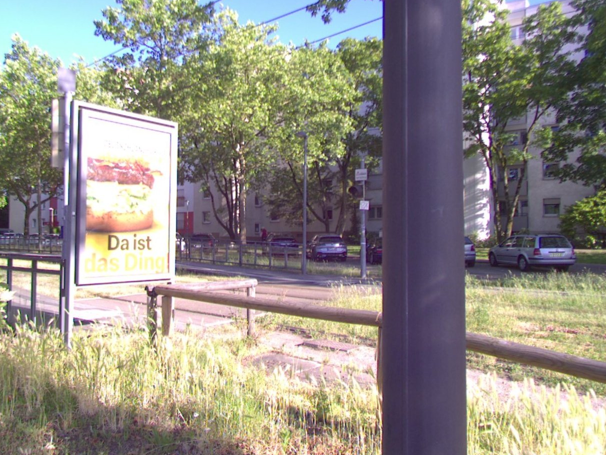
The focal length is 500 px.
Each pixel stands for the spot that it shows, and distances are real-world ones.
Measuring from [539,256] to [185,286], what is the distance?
18350 millimetres

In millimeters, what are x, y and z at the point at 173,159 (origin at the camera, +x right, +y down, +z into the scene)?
(-1625, -821, 6061)

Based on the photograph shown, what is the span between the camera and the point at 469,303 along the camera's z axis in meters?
10.1

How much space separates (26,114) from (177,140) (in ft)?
96.9

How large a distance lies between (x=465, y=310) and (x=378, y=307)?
1371 millimetres

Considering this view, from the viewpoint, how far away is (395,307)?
8882 millimetres

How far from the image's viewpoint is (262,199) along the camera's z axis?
47664mm

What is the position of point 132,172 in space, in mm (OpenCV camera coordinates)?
(-1991, -616, 5604)

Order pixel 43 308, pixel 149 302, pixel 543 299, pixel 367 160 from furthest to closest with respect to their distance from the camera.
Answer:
pixel 367 160, pixel 543 299, pixel 149 302, pixel 43 308

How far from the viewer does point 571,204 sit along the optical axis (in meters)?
39.8

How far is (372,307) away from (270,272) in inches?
337

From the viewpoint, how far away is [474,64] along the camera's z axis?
207cm

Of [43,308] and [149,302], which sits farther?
[149,302]

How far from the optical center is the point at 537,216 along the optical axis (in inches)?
1610

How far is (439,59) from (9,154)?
38454mm

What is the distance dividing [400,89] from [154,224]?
4415 millimetres

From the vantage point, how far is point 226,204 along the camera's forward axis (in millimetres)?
50775

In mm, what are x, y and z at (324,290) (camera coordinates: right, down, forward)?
(501, 1525, 12642)

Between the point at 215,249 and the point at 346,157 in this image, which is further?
the point at 346,157

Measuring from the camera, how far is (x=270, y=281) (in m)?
14.8

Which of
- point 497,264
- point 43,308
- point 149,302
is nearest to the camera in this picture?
point 43,308

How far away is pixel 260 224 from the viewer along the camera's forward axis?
5355 cm
